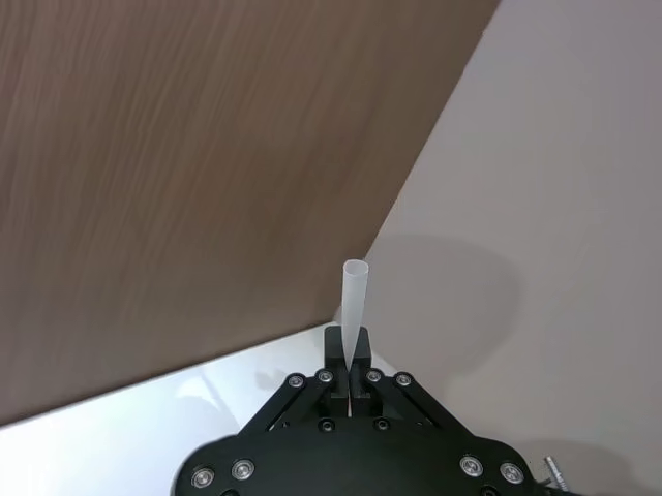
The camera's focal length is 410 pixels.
the surface at (x=270, y=72) to the surface at (x=38, y=188) depth separation = 9.6 cm
camera range to the surface at (x=100, y=330) = 35.8 cm
distance from camera to the surface at (x=521, y=165) = 59.4 cm
depth reading for the surface at (x=583, y=161) = 55.3 cm
the surface at (x=351, y=173) ↔ the surface at (x=38, y=188) distance = 36.3 cm
the surface at (x=501, y=253) camera depth = 61.8 cm
the surface at (x=351, y=173) camera depth = 54.3 cm
